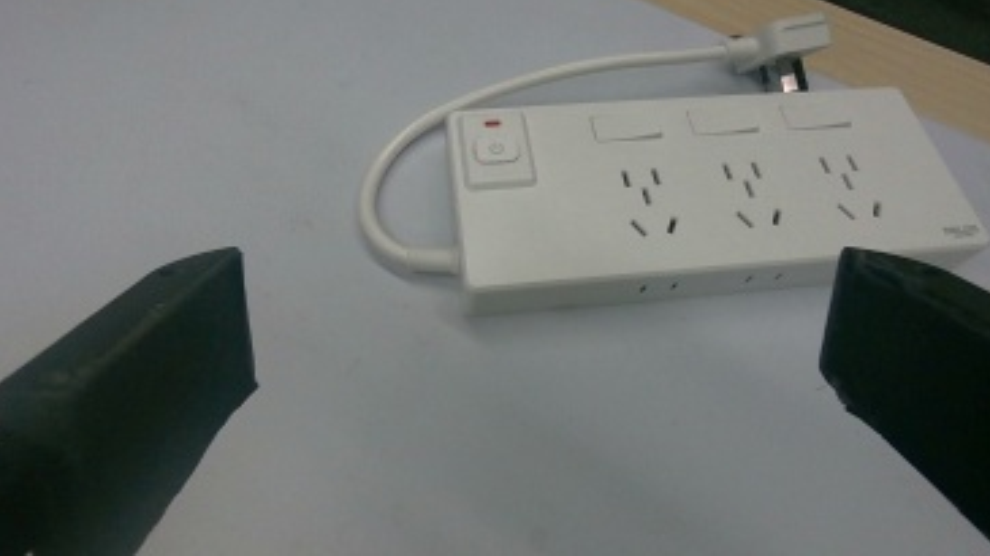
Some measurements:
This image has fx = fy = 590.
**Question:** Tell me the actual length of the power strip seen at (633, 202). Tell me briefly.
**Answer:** Around 8.2 inches long.

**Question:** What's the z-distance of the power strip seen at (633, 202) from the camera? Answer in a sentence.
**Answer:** The depth is 9.3 inches.

